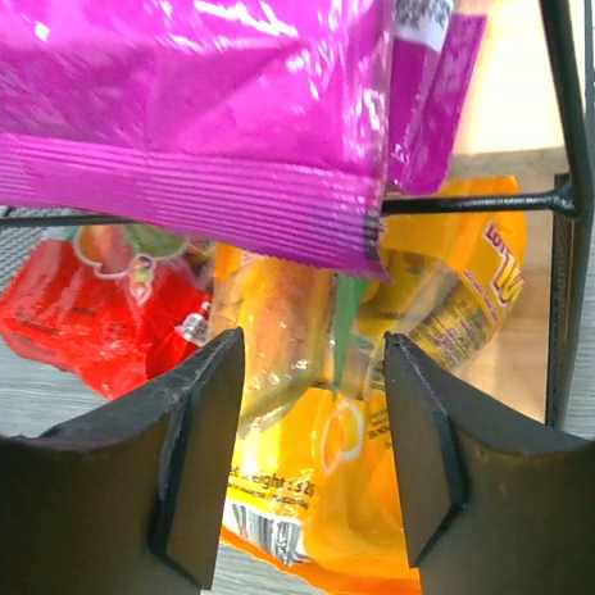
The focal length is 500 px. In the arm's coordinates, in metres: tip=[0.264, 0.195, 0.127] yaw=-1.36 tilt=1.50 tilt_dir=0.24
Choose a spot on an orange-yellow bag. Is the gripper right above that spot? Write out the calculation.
Orange-yellow bag: at (313, 505)
Where the gripper would land: (310, 347)
Error right in the image ≈ -0.018 m
Error up in the image ≈ -0.034 m
Image right, in the arm's axes = (cos(yaw), sin(yaw)) = (cos(-1.36), sin(-1.36)) = (0.209, -0.978)
Image up, in the arm's axes = (-sin(yaw), cos(yaw)) = (0.978, 0.209)
Move = error right · image right + error up · image up = -0.018 · (0.209, -0.978) + (-0.034) · (0.978, 0.209) = (-0.037, 0.010) m
Goal = tip + move = (0.264, 0.195) + (-0.037, 0.010) = (0.227, 0.205) m
Length of the move = √((-0.037)² + 0.010²) = 0.038 m
Lined up (within 0.02 m)? 0.038 ≥ 0.02, so no
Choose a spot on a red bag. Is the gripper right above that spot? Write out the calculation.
Red bag: at (105, 303)
Where the gripper would land: (310, 347)
Error right in the image ≈ -0.132 m
Error up in the image ≈ 0.071 m
Image right, in the arm's axes = (cos(yaw), sin(yaw)) = (cos(-1.36), sin(-1.36)) = (0.209, -0.978)
Image up, in the arm's axes = (-sin(yaw), cos(yaw)) = (0.978, 0.209)
Move = error right · image right + error up · image up = -0.132 · (0.209, -0.978) + 0.071 · (0.978, 0.209) = (0.042, 0.144) m
Goal = tip + move = (0.264, 0.195) + (0.042, 0.144) = (0.306, 0.339) m
Length of the move = √(0.042² + 0.144²) = 0.150 m
Lined up (within 0.02 m)? 0.150 ≥ 0.02, so no
